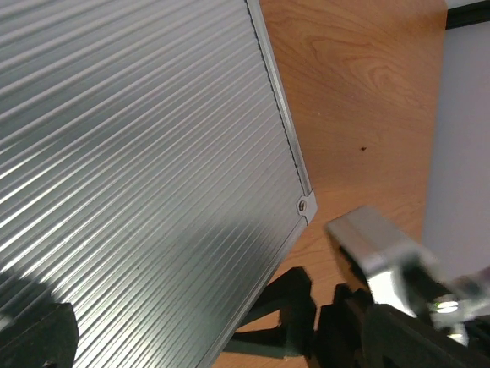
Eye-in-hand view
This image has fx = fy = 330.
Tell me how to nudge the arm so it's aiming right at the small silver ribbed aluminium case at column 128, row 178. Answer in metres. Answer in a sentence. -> You'd go 0.030 m left and 0.034 m up.
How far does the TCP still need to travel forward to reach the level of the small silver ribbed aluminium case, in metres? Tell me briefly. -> Approximately 0.030 m.
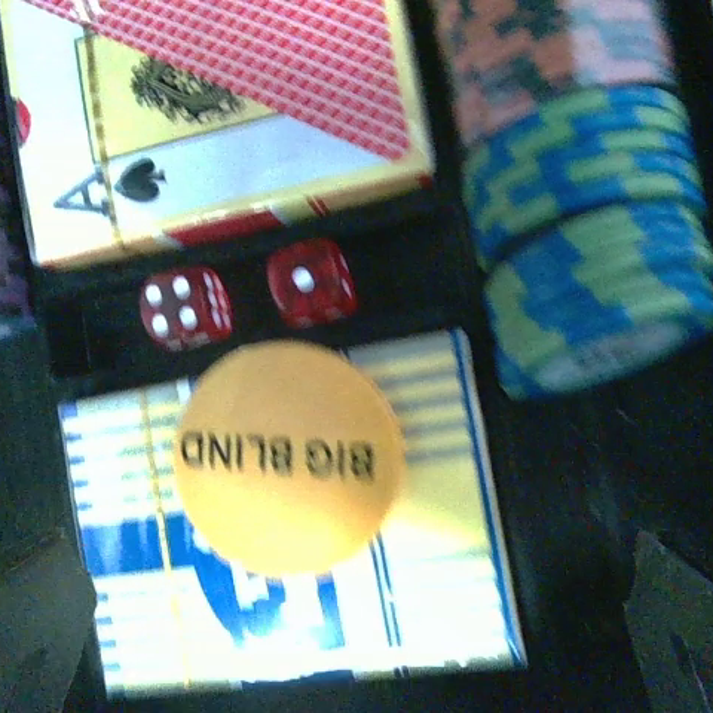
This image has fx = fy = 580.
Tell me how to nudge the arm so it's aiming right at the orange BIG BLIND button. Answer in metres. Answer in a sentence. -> You'd go 0.013 m left and 0.006 m up.
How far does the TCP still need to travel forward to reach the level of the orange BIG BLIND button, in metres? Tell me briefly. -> Approximately 0.025 m.
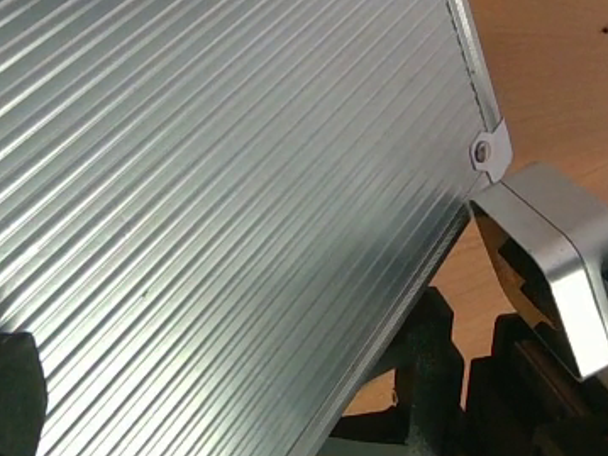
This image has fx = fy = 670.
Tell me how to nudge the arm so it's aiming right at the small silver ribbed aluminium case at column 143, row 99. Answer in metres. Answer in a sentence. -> You'd go 0.029 m left and 0.032 m up.
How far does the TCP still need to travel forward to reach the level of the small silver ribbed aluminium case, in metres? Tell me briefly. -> Approximately 0.025 m.
